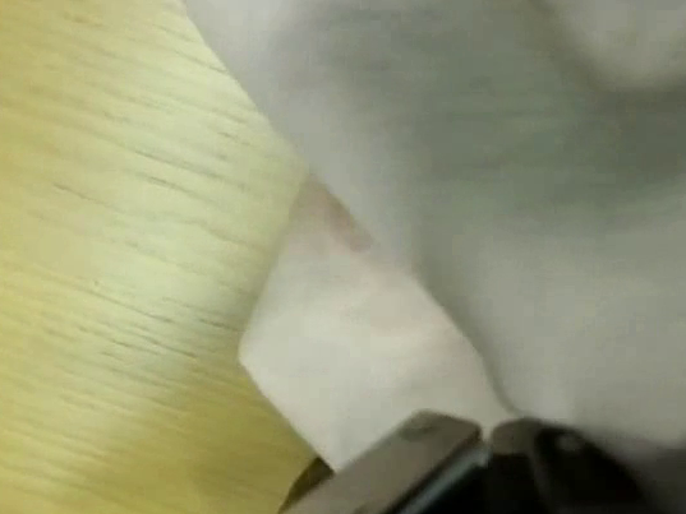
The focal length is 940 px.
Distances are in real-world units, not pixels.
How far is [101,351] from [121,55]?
0.280ft

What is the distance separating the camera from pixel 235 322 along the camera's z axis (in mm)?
277

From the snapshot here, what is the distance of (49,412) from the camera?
0.968ft

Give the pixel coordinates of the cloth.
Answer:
[647, 203]

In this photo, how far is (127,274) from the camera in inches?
10.98

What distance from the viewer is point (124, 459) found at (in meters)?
0.296

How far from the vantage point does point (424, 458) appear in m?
0.119

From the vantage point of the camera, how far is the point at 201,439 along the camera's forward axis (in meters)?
0.290

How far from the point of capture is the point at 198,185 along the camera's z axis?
26.8cm

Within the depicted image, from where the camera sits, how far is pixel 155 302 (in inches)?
11.03

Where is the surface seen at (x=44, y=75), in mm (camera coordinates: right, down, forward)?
(-77, -48, 267)

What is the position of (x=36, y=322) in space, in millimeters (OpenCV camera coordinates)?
(-87, 19, 287)

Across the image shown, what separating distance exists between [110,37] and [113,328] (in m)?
0.082
